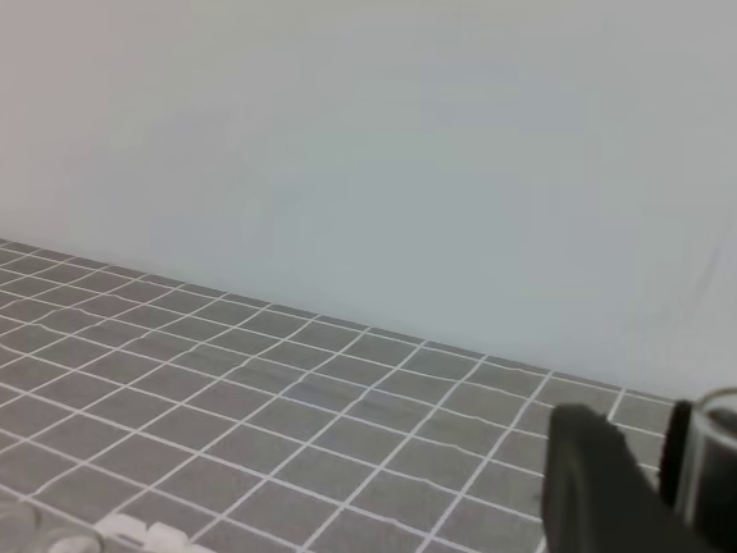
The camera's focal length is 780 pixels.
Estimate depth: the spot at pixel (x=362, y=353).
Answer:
57.4 centimetres
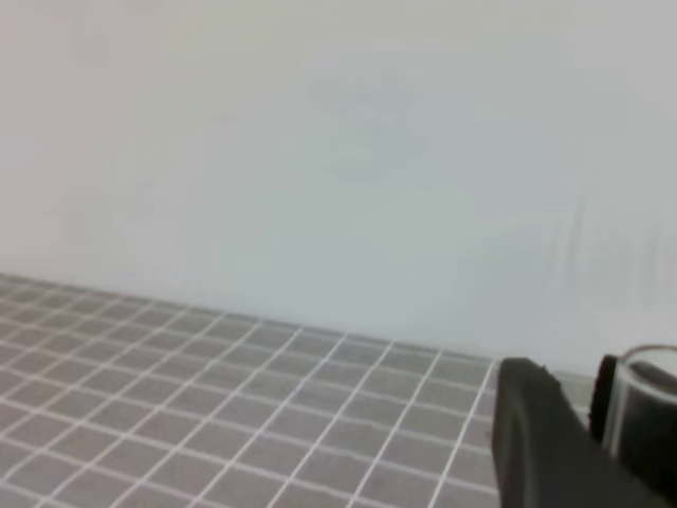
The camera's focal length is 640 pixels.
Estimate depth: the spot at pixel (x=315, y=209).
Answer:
60.8 centimetres
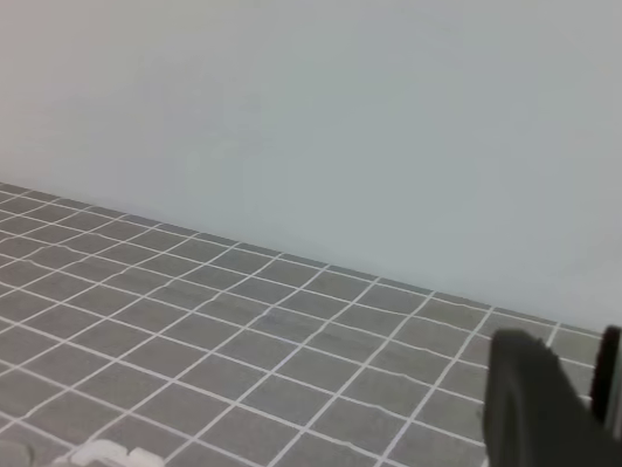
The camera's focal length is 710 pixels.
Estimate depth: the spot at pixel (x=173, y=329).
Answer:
50.9 centimetres
